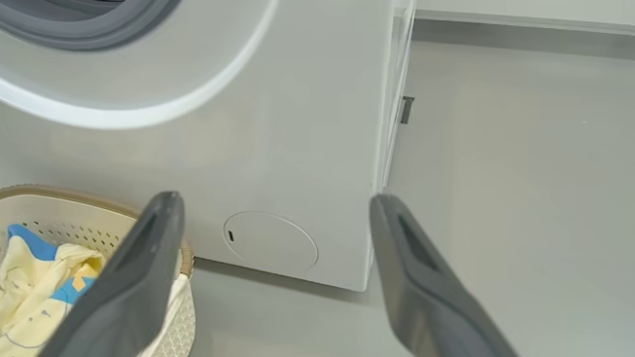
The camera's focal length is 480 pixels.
pixel (535,88) vs pixel (56,98), which is further away -> Pixel (535,88).
Depth to pixel (514,36), please. No need to be exact. Say it as you would aloud. -> Ninety-nine centimetres.
Tell me the distance from the camera to pixel (495,81). No need to be exact. Say it as you would aloud. -> Eighty-seven centimetres.
From the camera, how far is pixel (271,340)? No need to be exact. Say it as you would aloud. -> Fifty-one centimetres.
